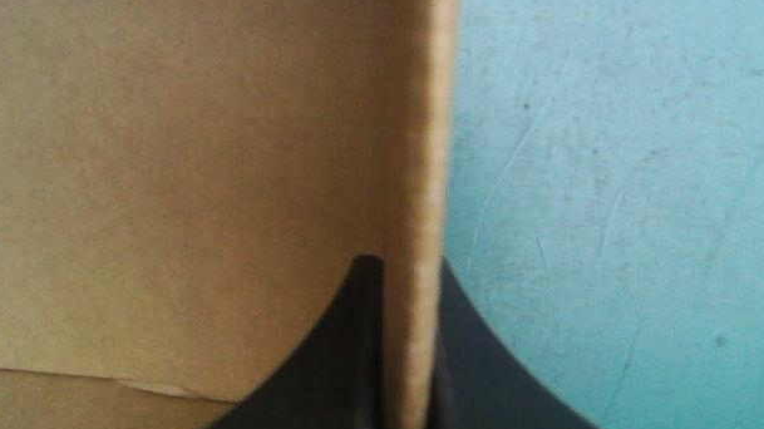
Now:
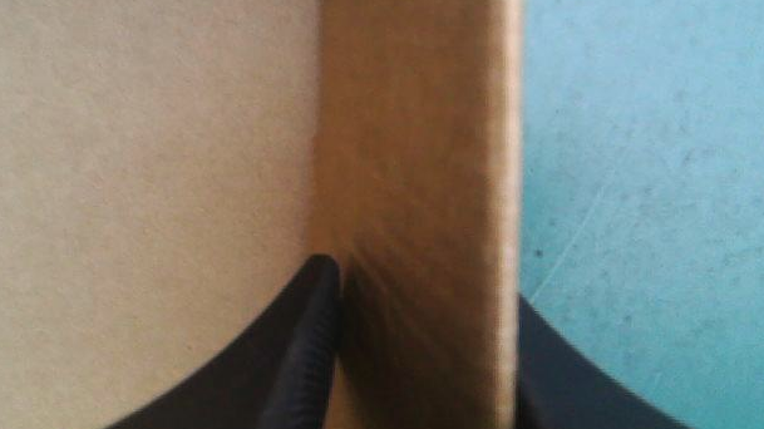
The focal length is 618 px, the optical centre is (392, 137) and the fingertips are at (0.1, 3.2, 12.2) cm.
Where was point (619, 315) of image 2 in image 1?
[589, 150]
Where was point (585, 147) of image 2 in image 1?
[557, 24]
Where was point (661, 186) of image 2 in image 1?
[613, 51]
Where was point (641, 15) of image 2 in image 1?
out of view
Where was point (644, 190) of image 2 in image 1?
[600, 54]
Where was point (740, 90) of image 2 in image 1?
out of view
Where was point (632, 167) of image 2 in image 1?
[591, 37]
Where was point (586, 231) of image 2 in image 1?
[560, 87]
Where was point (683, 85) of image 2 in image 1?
out of view
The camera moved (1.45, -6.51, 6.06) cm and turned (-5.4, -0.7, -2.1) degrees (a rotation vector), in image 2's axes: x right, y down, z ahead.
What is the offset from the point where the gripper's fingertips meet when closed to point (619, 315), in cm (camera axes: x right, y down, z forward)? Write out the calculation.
Match in image 1: (589, 150)
Lens distortion: small
Without the rotation = (589, 150) rotated by (5.4, 0.7, 2.1) degrees = (598, 99)
Parallax in y = 99 - 315 = -216 px
Pixels from centre = 99 - 137 = -38 px
Depth = (focal length * move down - pixels from centre * move ahead) / parallax = (618 * (-6.51) - (-38) * 6.06) / (-216) = (-4023.18 - (-230.28)) / (-216) = -3792.9 / (-216) = 17.6 cm
Right of the camera = (x - centre x) * depth / focal length = (619 - 392) * 17.6 / 618 = 6.5 cm
Down from the camera = (y - centre y) * depth / focal length = (315 - 137) * 17.6 / 618 = 5.1 cm
Offset = (right, down, depth) - fingertips = (6.5, 5.1, 17.6) - (0.1, 3.2, 12.2) = (6.4, 1.9, 5.4) cm
Would the fingertips close on that exact spot? no
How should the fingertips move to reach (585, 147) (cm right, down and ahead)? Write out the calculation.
Match in image 1: (557, 24)
Lens distortion: small
Without the rotation = (557, 24) rotated by (5.4, 0.7, 2.1) degrees = (574, -31)
Parallax in y = -31 - 147 = -178 px
Pixels from centre = -31 - 137 = -168 px
Depth = (focal length * move down - pixels from centre * move ahead) / parallax = (618 * (-6.51) - (-168) * 6.06) / (-178) = (-4023.18 - (-1018.08)) / (-178) = -3005.1 / (-178) = 16.9 cm
Right of the camera = (x - centre x) * depth / focal length = (585 - 392) * 16.9 / 618 = 5.3 cm
Down from the camera = (y - centre y) * depth / focal length = (147 - 137) * 16.9 / 618 = 0.3 cm
Offset = (right, down, depth) - fingertips = (5.3, 0.3, 16.9) - (0.1, 3.2, 12.2) = (5.2, -2.9, 4.7) cm
Would the fingertips close on that exact spot? no
